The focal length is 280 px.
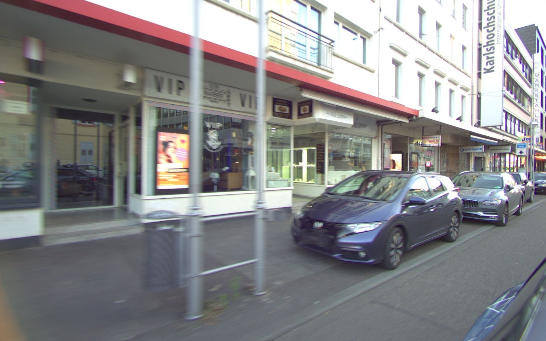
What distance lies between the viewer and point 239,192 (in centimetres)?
745

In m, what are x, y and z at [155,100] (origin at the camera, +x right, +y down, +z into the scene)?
(-2.43, -1.38, 6.05)

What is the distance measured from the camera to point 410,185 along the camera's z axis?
224 inches

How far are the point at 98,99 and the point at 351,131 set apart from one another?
8075 mm

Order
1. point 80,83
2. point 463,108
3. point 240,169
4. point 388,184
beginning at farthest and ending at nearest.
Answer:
point 463,108
point 240,169
point 388,184
point 80,83

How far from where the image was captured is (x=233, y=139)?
7.52 m

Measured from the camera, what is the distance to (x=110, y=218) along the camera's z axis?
5900 millimetres

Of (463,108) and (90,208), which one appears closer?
(90,208)

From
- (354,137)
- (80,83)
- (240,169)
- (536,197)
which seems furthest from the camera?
(536,197)

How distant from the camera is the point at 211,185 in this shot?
32.4 ft

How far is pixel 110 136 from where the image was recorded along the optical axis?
40.4 feet

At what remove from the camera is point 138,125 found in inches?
517

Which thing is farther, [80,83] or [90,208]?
[90,208]

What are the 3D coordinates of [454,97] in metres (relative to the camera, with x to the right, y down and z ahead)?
(11.90, -4.36, 18.19)

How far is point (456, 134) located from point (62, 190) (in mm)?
18349

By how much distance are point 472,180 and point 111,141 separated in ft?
46.5

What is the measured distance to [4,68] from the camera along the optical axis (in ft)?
14.9

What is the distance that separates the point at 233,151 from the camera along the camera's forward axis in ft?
28.3

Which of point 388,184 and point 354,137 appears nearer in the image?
point 388,184

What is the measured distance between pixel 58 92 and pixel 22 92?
1.82 feet

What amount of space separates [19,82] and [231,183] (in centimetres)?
501

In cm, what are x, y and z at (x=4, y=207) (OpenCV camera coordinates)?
(-417, 61, 445)

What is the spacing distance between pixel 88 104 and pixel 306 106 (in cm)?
566
